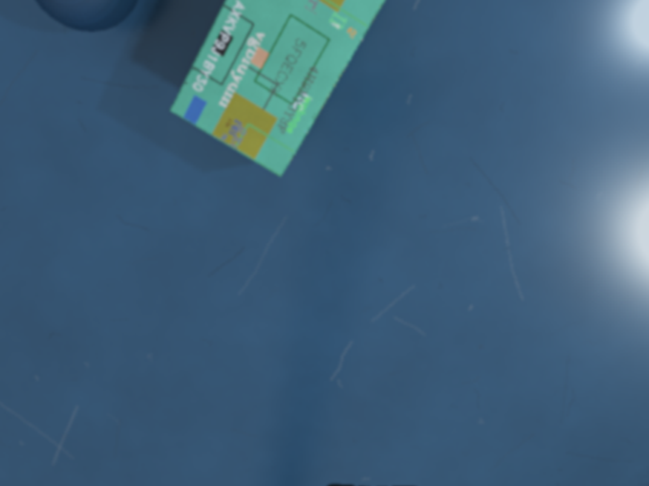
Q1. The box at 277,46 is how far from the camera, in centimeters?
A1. 33.7 cm

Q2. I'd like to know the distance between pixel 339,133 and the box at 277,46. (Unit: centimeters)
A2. 8.5 cm

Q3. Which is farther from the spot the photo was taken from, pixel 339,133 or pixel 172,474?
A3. Pixel 172,474

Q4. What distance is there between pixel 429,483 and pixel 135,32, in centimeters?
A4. 35.2 cm

